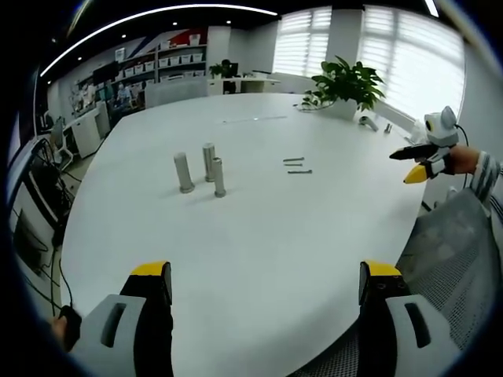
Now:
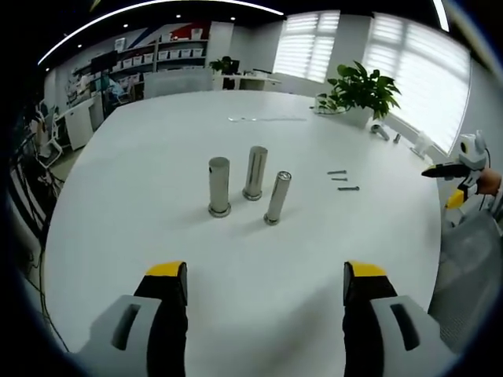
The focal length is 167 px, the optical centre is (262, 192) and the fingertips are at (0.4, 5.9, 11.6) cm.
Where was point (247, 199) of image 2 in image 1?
[207, 181]
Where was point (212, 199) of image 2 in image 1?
[181, 182]
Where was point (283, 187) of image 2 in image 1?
[217, 168]
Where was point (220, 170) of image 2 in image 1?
[180, 161]
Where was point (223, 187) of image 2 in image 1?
[186, 173]
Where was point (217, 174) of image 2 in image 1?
[179, 164]
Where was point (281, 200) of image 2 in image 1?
[220, 178]
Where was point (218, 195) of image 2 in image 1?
[183, 179]
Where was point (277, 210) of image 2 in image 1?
[220, 186]
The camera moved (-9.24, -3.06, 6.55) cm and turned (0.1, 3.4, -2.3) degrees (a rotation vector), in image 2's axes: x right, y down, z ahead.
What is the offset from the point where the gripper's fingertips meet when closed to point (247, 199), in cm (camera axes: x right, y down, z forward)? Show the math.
Same point in image 1: (207, 181)
Lens distortion: small
Without the rotation = (207, 181) rotated by (-0.1, -3.4, 2.3) degrees = (196, 179)
Parallax in x = 196 - 247 = -51 px
Pixels from centre = 196 - 262 = -66 px
Depth = (focal length * move right - pixels from centre * move ahead) / parallax = (167 * (-9.24) - (-66) * 6.55) / (-51) = (-1543.08 - (-432.3)) / (-51) = -1110.78 / (-51) = 21.8 cm
Right of the camera = (x - centre x) * depth / focal length = (247 - 262) * 21.8 / 167 = -2.0 cm
Down from the camera = (y - centre y) * depth / focal length = (199 - 192) * 21.8 / 167 = 0.9 cm
From the fingertips = (right, down, depth) - fingertips = (-2.0, 0.9, 21.8) - (0.4, 5.9, 11.6) = (-2.4, -5.0, 10.2) cm
Is that point where the fingertips would close? no
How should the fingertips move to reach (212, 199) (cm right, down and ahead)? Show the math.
Same point in image 1: (181, 182)
Lens distortion: too large to triangulate
Estimated depth ≈ 17.0 cm
Right of the camera = (x - centre x) * depth / focal length = (212 - 262) * 17.0 / 167 = -5.1 cm
Down from the camera = (y - centre y) * depth / focal length = (199 - 192) * 17.0 / 167 = 0.7 cm
From the fingertips = (right, down, depth) - fingertips = (-5.1, 0.7, 17.0) - (0.4, 5.9, 11.6) = (-5.5, -5.2, 5.4) cm
Is that point where the fingertips would close? no
